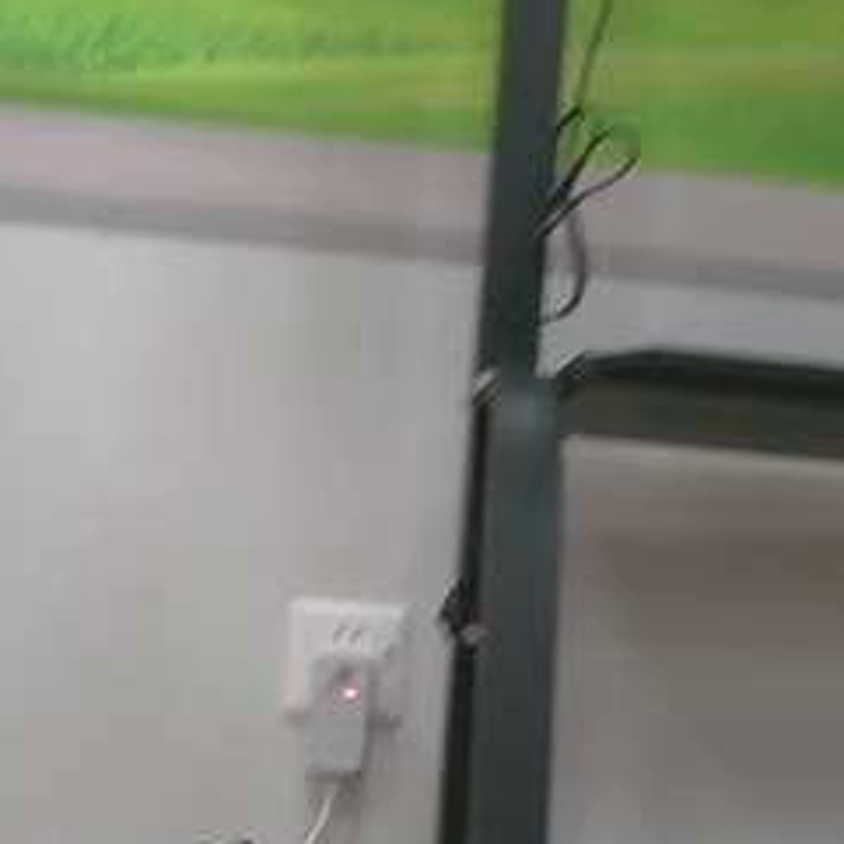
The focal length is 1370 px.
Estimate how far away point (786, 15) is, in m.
1.032
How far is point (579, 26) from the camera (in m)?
1.015
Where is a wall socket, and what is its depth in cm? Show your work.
Location: (355, 632)
Opposite edges: (285, 661), (404, 661)
Size in pixels = 404 - 285 = 119 px
Actual size: about 8.5 cm
Distance from the camera = focal length * actual size / size in pixels = 1370 * 8.5 / 119 = 97.9 cm
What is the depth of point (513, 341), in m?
0.861
